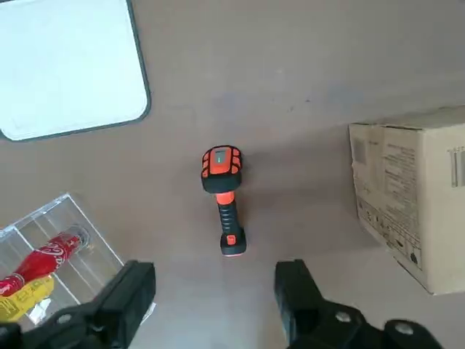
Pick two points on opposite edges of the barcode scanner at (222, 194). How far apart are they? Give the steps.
True size ≈ 20.2 cm
Endpoints: (220, 145), (226, 255)
Size in the image = sqrt((226 - 220)^2 + (255 - 145)^2) = 110 px
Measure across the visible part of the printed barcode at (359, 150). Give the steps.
True size ≈ 4.2 cm
Endpoints: (358, 138), (360, 162)
Size in the image = sqrt((360 - 358)^2 + (162 - 138)^2) = 24 px
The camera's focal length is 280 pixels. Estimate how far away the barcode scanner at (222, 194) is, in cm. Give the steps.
Depth = focal length * true size / size in the image = 280 * 20.2 / 110 = 51.4 cm
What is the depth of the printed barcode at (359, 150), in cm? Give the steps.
Depth = focal length * true size / size in the image = 280 * 4.2 / 24 = 49.0 cm
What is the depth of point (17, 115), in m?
0.549
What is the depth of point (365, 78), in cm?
50.1
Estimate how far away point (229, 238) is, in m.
0.504
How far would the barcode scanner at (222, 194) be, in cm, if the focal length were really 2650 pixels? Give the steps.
Depth = focal length * true size / size in the image = 2650 * 20.2 / 110 = 486.6 cm
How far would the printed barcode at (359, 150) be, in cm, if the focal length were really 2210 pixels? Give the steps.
Depth = focal length * true size / size in the image = 2210 * 4.2 / 24 = 386.8 cm
